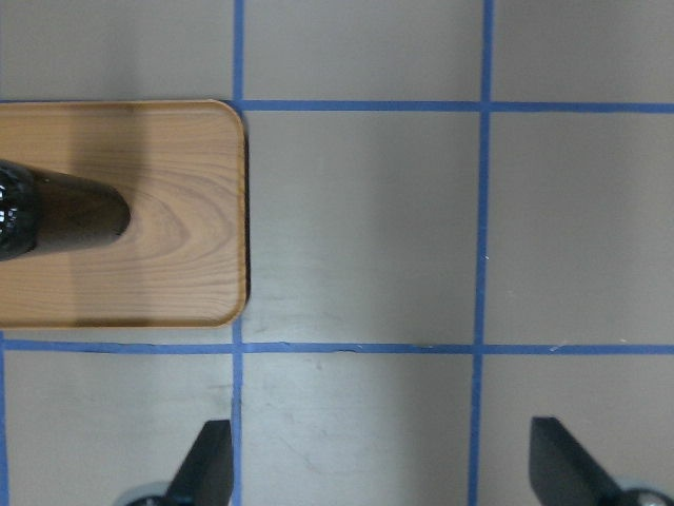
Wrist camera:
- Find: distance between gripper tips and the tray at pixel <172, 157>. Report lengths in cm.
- Approx. 39.4 centimeters.
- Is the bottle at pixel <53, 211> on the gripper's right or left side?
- Left.
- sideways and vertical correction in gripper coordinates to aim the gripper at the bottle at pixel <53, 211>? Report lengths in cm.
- 22.2 centimeters to the left / 6.8 centimeters up.
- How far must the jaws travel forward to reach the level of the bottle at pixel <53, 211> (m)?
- Approx. 0.204 meters.
